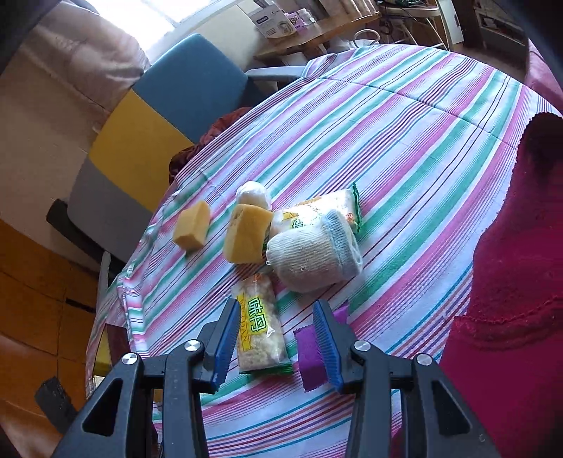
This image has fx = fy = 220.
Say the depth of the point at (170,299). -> ~31.9 cm.
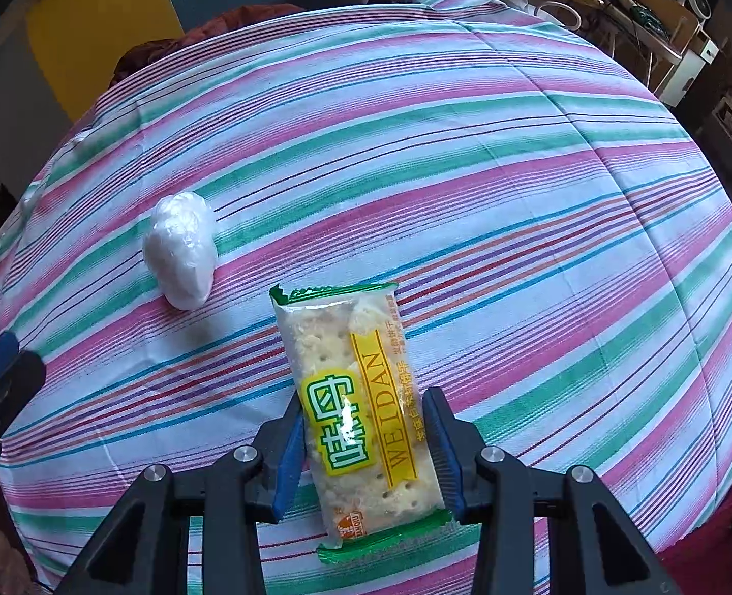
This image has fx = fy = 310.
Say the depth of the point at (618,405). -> ~12.3 cm.
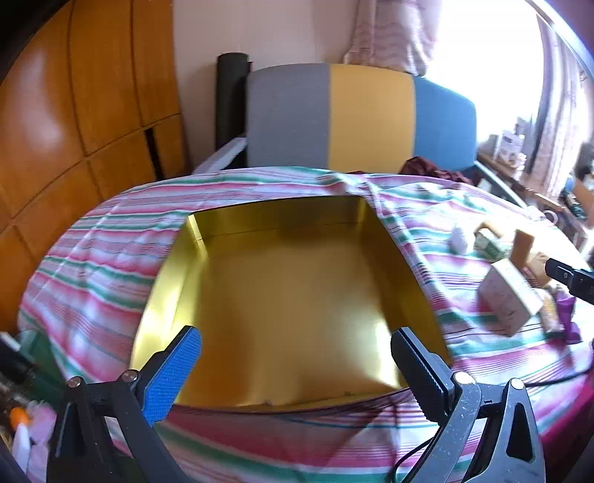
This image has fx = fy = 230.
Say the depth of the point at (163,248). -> ~33.9 cm.
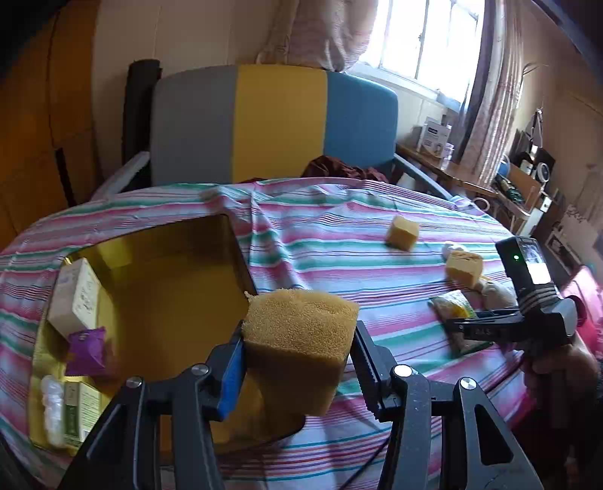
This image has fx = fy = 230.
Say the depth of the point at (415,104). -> ~106.4 cm.
